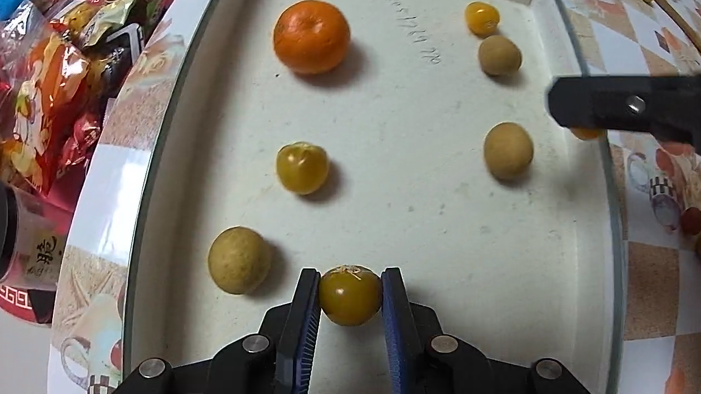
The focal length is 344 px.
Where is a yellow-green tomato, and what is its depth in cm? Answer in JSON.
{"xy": [351, 297], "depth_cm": 10.9}
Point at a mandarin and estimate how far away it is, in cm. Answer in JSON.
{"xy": [312, 36], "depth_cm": 14.6}
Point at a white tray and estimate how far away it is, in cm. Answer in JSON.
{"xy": [404, 211], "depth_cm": 15.4}
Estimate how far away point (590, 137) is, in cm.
10.9
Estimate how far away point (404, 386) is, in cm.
6.8
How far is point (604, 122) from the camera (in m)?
0.09
